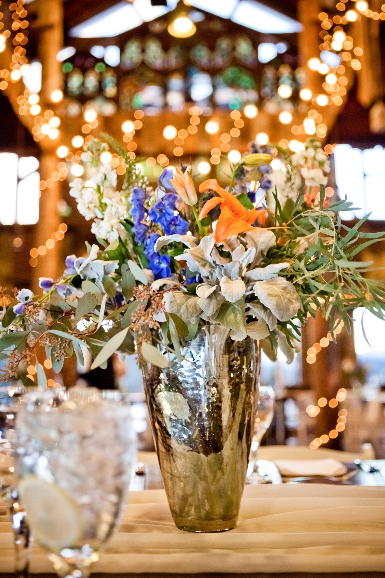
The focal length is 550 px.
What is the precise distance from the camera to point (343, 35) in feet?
16.8

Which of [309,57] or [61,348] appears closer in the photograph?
[61,348]

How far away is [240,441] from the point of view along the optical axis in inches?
27.1

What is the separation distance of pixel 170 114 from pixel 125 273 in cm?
605

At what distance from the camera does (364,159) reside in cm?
698

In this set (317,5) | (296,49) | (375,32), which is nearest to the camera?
(375,32)

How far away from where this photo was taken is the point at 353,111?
698 cm

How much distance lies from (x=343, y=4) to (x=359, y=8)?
4.35 ft

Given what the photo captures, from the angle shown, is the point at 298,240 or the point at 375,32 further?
the point at 375,32

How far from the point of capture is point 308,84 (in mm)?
6102

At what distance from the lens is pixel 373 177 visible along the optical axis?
6984mm

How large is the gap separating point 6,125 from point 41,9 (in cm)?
131

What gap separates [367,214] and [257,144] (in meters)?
0.31

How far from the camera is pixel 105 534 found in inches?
16.1

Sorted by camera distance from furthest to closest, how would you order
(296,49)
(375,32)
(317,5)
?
(296,49) > (317,5) > (375,32)

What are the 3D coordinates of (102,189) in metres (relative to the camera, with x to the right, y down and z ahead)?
(-0.13, -0.15, 0.81)

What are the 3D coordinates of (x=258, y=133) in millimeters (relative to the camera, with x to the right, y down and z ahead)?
(739, -1750, 6195)

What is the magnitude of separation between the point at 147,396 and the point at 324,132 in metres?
5.53

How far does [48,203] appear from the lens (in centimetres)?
622

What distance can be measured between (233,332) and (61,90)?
6.27 meters

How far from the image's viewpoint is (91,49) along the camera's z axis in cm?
756

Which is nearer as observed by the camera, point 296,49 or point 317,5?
point 317,5

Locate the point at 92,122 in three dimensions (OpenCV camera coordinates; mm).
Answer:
(-1128, -1869, 6188)
